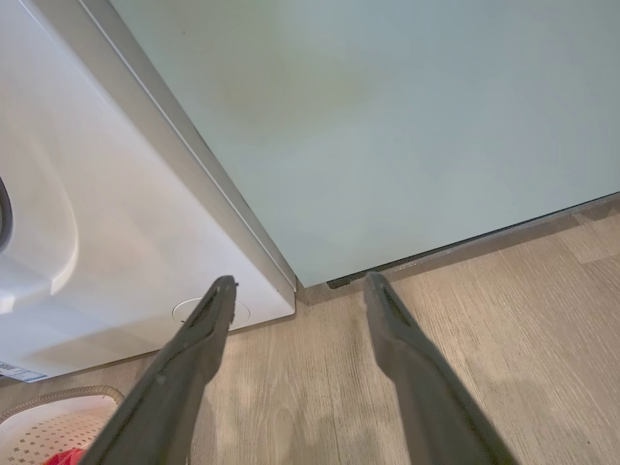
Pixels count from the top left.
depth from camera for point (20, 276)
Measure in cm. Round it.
Maybe 37 centimeters.
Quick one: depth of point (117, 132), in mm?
Looks like 226 millimeters.
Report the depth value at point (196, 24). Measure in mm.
That's 189 millimeters.
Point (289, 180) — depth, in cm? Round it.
29 centimeters from the camera.
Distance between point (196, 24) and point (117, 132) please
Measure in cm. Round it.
Estimated: 10 centimeters.
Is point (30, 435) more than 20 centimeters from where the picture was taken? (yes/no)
Yes.
